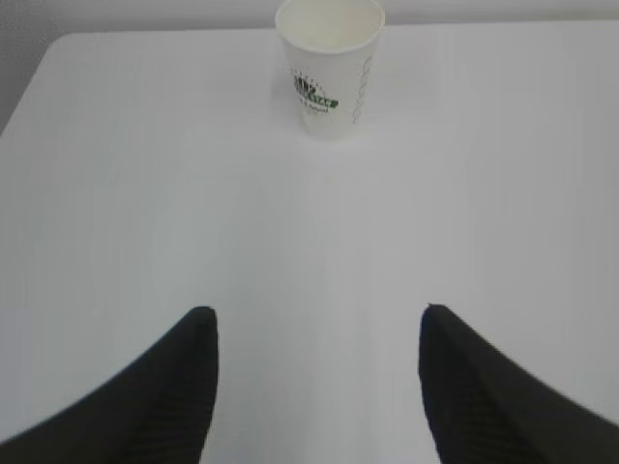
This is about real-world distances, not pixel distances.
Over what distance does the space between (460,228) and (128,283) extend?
0.939 ft

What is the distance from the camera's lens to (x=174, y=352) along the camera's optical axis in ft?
0.31

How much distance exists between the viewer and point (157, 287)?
39.7cm

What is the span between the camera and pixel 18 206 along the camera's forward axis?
17.98 inches

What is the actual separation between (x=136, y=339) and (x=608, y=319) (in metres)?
0.36

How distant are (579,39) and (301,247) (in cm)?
40.3

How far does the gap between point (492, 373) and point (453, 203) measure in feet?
1.17

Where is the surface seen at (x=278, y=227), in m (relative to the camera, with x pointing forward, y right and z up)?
(0.423, -0.028, -0.010)

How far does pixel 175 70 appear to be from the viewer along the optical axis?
0.56 meters

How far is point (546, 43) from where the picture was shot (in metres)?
0.54

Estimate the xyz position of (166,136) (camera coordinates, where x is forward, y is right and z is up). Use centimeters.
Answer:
(49.6, -14.8, 8.3)

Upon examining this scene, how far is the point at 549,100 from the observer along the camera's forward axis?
1.602ft

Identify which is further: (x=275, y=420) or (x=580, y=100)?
(x=580, y=100)

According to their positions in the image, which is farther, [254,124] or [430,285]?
[254,124]

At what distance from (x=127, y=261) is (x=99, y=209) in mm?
69

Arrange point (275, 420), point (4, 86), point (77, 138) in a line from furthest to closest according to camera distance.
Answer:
point (4, 86), point (77, 138), point (275, 420)

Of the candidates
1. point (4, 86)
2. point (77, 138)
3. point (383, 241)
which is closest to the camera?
point (383, 241)

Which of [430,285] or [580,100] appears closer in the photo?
[430,285]

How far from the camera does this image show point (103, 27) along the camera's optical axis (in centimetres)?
63.0

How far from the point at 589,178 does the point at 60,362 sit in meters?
0.47

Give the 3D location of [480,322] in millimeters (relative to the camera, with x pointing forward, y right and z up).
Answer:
(363, 129, -80)

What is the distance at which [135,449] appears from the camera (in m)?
0.07

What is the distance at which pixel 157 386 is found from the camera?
8.1 centimetres
